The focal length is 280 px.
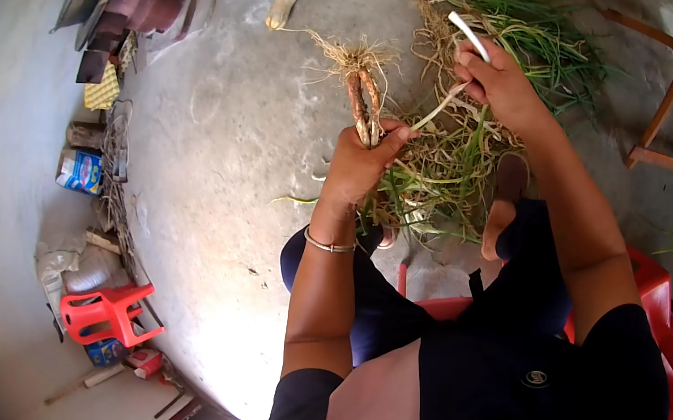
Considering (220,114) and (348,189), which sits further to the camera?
(220,114)

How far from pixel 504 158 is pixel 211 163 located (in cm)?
107.6

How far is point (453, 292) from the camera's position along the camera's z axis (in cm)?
77.7

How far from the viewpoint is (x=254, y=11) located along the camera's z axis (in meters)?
0.90

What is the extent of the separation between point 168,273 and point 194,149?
0.72 meters

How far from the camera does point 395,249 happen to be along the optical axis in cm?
82.4

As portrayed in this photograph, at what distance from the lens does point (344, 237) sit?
318 millimetres

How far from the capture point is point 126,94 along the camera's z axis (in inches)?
53.68

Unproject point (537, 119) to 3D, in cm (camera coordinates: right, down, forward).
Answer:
(20.2, -9.3, 21.3)

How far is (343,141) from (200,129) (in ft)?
3.37

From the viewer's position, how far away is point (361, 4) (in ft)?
2.46

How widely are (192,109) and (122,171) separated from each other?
80.6 cm

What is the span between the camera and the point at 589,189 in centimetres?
19.3

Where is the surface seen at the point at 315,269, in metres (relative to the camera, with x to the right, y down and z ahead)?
(-0.025, 0.070, 0.322)

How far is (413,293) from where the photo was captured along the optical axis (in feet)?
2.72

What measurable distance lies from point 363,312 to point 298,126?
666mm

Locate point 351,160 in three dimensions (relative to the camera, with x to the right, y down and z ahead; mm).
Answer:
(16, -51, 283)

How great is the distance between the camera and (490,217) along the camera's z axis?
0.66 metres

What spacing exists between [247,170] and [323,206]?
776 millimetres
